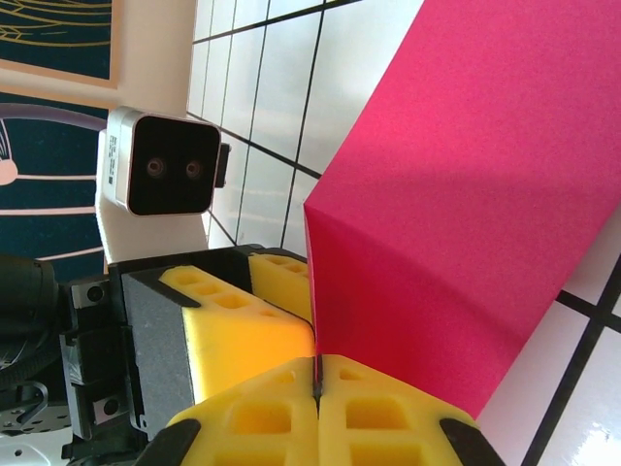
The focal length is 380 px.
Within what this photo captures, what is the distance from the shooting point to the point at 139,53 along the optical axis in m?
0.574

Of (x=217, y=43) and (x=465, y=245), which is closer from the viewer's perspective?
(x=465, y=245)

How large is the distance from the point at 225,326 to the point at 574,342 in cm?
10.3

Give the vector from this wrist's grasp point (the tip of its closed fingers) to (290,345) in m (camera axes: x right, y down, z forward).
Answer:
(-0.008, -0.001, 0.027)

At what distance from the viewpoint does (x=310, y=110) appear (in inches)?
9.84

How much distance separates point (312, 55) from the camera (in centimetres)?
24.8

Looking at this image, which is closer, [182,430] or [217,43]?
[182,430]

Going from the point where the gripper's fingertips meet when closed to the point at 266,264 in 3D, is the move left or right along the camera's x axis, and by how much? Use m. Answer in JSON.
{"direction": "left", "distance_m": 0.021}

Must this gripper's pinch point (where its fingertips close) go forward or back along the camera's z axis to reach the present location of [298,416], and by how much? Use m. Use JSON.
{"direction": "back", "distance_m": 0.028}

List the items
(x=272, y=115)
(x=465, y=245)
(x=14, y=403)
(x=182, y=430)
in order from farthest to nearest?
(x=272, y=115) > (x=14, y=403) > (x=465, y=245) > (x=182, y=430)

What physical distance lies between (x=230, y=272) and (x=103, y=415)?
7.7 centimetres

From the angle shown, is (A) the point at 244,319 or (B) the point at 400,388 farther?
(A) the point at 244,319

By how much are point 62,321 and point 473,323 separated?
186 mm

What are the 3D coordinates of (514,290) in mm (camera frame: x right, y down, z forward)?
(63, 16, 117)

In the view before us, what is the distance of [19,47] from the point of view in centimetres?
52.0

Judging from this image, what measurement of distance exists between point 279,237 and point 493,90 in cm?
19.1

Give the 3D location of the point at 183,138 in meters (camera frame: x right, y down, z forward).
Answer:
(-0.054, -0.042, 0.162)

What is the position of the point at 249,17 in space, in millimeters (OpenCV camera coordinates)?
(-56, -204, 355)

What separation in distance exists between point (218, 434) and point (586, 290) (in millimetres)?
106

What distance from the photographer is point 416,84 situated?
0.148 meters

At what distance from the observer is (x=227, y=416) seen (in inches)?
2.58

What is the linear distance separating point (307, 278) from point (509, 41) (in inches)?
4.24

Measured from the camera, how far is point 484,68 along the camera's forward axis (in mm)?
126

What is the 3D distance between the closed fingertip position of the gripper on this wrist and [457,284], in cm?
6.1

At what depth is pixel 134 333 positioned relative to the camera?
0.137 metres

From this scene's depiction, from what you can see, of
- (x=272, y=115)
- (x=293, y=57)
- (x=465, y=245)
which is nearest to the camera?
(x=465, y=245)

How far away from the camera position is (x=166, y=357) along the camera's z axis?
124 mm
